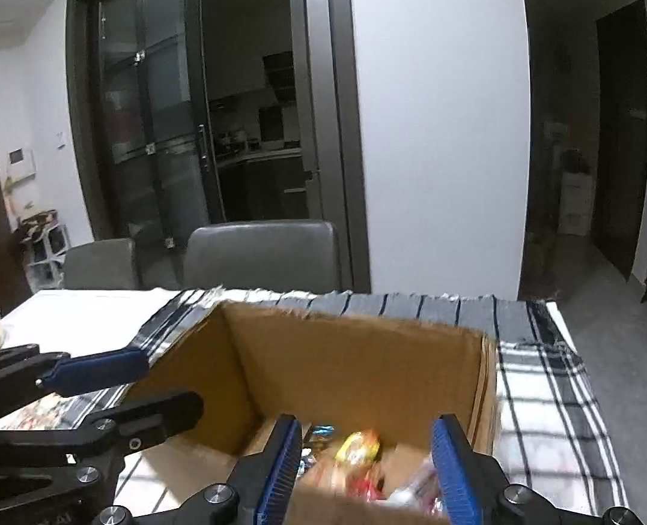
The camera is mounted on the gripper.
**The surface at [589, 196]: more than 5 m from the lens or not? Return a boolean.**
false

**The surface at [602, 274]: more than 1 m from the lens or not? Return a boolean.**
true

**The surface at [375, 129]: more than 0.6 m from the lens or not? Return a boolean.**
true

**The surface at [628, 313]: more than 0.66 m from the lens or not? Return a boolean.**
true

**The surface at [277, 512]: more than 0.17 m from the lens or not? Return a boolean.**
false

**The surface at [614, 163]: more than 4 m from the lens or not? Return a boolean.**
false

